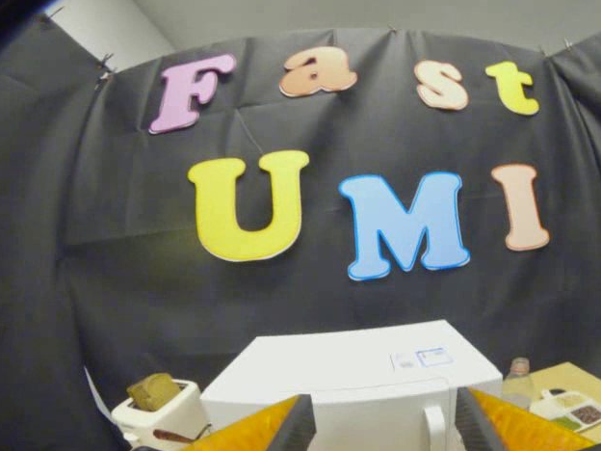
Estimate the camera's range to the point at (200, 386).
A) 212 centimeters B) 79 centimeters C) 347 centimeters D) 129 centimeters
B
Please determine how far apart the toaster at pixel (158, 416) and the point at (449, 228) are.
A) 94 centimeters B) 190 centimeters C) 384 centimeters D) 774 centimeters
A
Find which of the toaster at pixel (158, 416) and the point at (277, 38) lies farther from the camera.
A) the toaster at pixel (158, 416) B) the point at (277, 38)
B
Estimate the camera's range to the handle at pixel (434, 441).
A) 29 centimeters B) 53 centimeters
A
Tell me if the point at (449, 228) is farther away than the point at (366, 424).
A) No B) Yes
B
Looking at this photo, what's the depth of the point at (558, 297)?
A) 123 centimeters B) 75 centimeters
B
